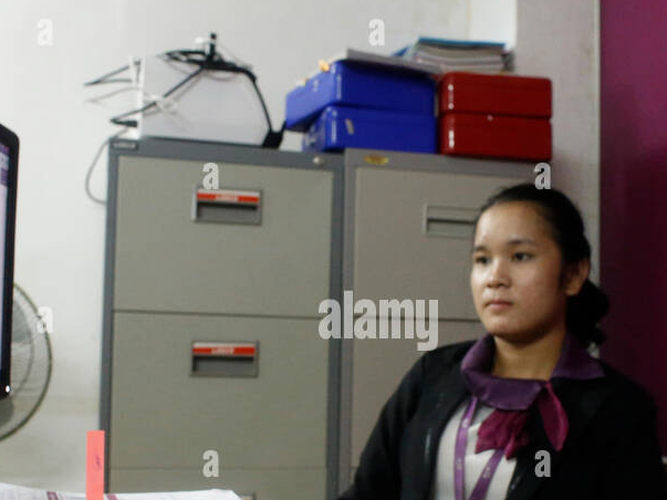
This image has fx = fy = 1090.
1. The woman in black blazer seen at column 531, row 448 is less than 3.1ft from camera, true?
no
2. Work out how far the purple scarf is from the camera's viewpoint.
around 4.8ft
3. camera to the spot at column 343, row 141 distance pls
around 6.3ft
4. Check: the spot at column 180, row 263 nearer than 3.2ft to camera?
no
5. Say how far the spot at column 343, row 141 is from the purple scarf seen at column 522, row 395.
around 2.3ft
6. At what distance from the camera does the spot at column 257, row 236 appear?
around 6.3ft
7. So how far away from us is the spot at column 334, row 96 in this picture?
around 6.3ft
